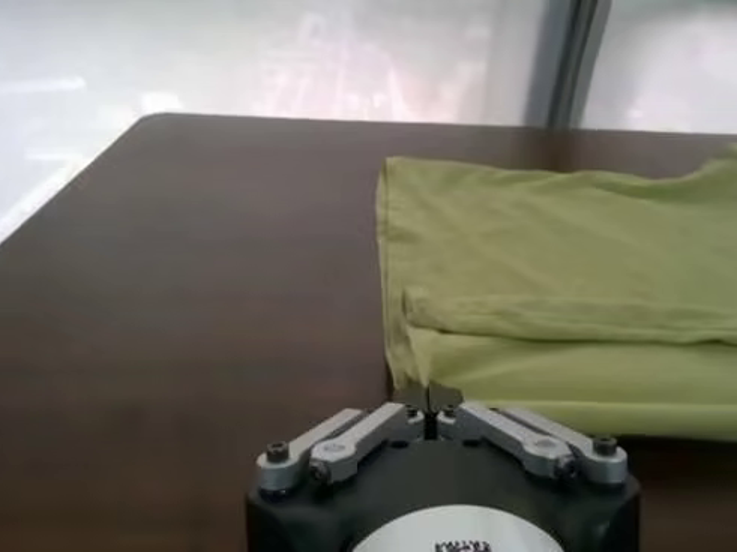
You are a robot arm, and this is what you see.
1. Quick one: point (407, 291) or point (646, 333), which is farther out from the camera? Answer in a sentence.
Point (407, 291) lies farther out.
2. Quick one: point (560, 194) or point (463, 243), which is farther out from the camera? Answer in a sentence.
Point (560, 194) lies farther out.
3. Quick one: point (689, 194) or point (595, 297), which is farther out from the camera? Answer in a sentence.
Point (689, 194) lies farther out.
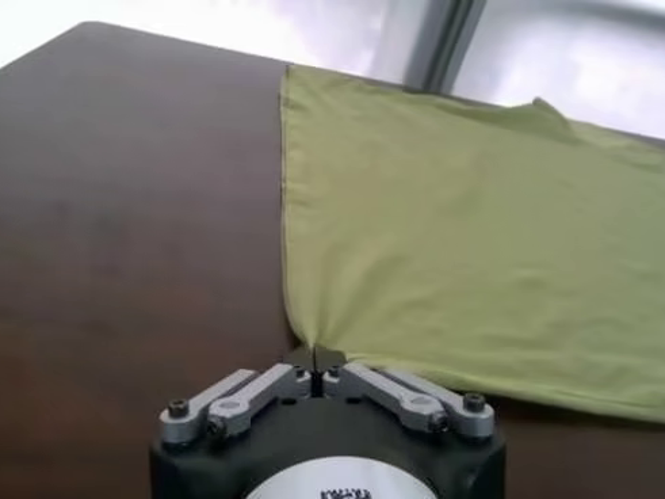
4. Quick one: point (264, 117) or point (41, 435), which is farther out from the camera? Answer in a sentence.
Point (264, 117) lies farther out.
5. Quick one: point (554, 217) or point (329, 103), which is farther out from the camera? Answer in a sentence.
Point (329, 103) lies farther out.
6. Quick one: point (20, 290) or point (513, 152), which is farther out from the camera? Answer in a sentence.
Point (513, 152) lies farther out.
